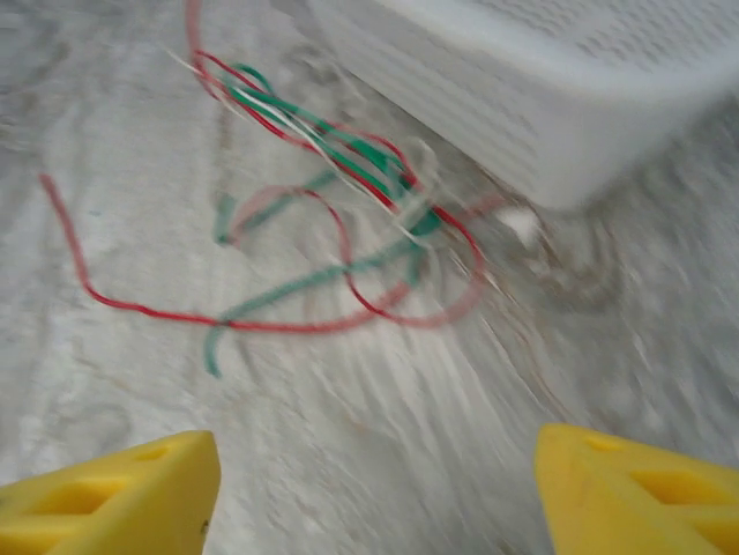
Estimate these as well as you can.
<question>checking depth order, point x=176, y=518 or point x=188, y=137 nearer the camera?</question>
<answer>Should be point x=176, y=518.</answer>
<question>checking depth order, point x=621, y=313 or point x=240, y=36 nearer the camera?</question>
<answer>Should be point x=621, y=313.</answer>
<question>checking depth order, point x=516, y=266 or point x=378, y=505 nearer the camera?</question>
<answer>Should be point x=378, y=505.</answer>
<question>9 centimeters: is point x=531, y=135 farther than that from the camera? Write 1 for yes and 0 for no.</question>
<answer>1</answer>
